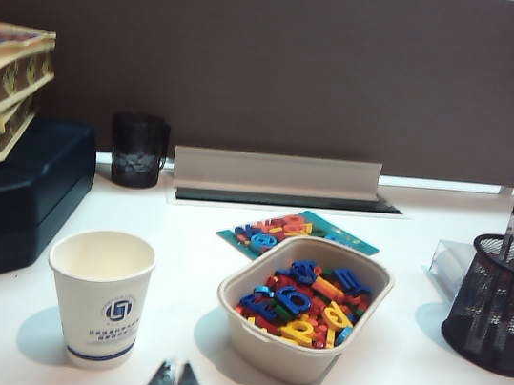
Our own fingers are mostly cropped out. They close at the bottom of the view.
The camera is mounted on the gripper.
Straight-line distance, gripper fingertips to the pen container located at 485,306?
382mm
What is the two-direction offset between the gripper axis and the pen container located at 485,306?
243mm right, then 183mm down
